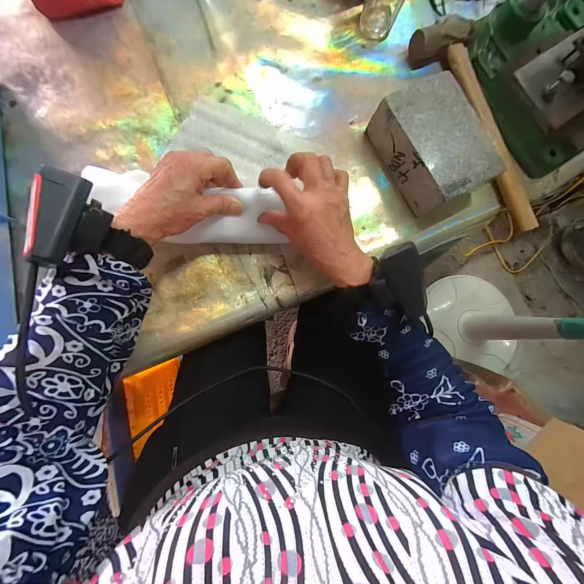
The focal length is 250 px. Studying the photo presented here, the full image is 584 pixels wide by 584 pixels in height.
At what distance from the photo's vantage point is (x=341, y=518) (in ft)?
0.57

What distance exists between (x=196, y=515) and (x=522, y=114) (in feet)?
2.01

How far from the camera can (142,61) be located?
1.105ft

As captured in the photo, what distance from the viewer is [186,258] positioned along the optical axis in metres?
0.33

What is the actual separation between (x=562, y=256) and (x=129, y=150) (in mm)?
1492

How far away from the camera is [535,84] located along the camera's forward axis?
0.36m

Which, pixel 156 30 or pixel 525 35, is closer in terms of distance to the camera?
pixel 156 30

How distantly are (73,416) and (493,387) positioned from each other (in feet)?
2.29

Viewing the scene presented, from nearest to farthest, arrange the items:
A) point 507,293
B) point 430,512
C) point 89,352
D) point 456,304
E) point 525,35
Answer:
1. point 430,512
2. point 89,352
3. point 525,35
4. point 456,304
5. point 507,293

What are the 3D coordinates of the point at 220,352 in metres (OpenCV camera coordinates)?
(-0.117, 0.098, 0.415)

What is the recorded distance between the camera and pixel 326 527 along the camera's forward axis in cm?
17.0

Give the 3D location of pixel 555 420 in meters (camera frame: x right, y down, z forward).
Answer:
(0.422, 0.207, 0.409)

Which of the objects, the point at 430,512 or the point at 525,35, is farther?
the point at 525,35

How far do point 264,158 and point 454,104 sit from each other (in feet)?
0.80

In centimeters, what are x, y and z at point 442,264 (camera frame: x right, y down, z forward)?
(56.6, -10.2, 95.7)

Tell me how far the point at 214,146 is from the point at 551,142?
0.48 m

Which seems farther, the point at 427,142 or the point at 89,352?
the point at 427,142

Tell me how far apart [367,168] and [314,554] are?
15.97 inches

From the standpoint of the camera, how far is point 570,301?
1057 millimetres

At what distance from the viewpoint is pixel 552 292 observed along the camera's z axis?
105.2cm

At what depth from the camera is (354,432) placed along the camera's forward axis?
1.241 feet

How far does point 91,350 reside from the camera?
0.21 metres

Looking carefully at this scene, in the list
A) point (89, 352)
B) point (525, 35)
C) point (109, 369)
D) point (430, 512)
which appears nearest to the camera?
point (430, 512)
